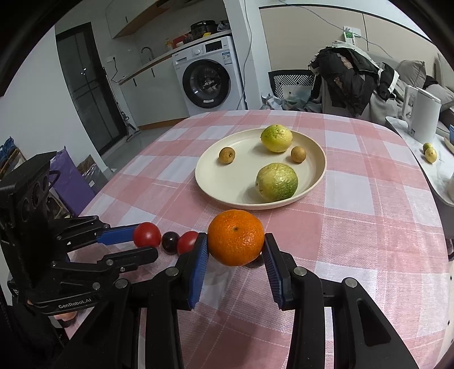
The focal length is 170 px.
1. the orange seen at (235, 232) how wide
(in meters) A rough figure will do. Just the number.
0.04
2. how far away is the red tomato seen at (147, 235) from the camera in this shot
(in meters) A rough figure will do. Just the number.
0.15
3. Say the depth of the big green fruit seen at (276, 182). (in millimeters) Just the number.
181
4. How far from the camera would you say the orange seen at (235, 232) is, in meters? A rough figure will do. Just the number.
0.11
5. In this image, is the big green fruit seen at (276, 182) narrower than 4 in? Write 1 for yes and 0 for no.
1
